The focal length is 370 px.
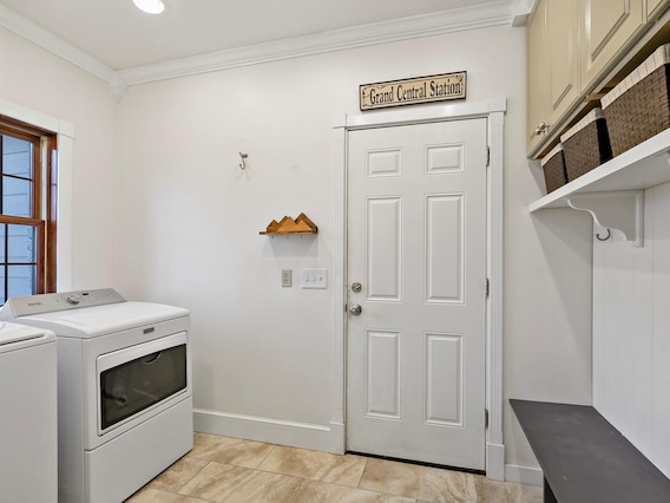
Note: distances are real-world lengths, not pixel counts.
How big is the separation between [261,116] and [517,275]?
6.07ft

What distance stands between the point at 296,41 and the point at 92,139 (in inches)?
61.9

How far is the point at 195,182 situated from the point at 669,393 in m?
2.68

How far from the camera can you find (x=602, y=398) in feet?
5.90

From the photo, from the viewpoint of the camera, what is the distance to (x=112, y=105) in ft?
9.06

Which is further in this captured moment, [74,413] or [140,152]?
[140,152]

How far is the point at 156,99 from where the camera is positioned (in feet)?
8.82

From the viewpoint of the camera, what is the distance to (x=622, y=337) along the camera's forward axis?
1603 mm

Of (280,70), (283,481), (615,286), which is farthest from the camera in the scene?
(280,70)

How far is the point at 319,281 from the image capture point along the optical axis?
233 centimetres

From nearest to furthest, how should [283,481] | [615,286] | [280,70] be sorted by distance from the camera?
1. [615,286]
2. [283,481]
3. [280,70]

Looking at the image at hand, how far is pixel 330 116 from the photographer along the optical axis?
2.30 metres

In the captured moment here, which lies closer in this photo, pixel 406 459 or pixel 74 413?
pixel 74 413

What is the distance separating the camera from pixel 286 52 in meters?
2.38

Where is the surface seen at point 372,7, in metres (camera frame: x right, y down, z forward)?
(0.20, -1.34, 2.05)

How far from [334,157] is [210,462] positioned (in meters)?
1.96

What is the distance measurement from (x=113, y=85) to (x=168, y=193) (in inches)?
35.8

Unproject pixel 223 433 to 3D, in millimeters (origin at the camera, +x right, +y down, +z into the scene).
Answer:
(-751, 1228, 2504)

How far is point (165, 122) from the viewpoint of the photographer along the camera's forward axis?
105 inches

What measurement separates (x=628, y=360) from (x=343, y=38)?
2214 mm

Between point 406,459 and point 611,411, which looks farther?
point 406,459

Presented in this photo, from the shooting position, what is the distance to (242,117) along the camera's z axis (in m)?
2.49

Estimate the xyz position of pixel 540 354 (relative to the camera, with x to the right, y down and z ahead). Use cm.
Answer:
(110, 55, 200)
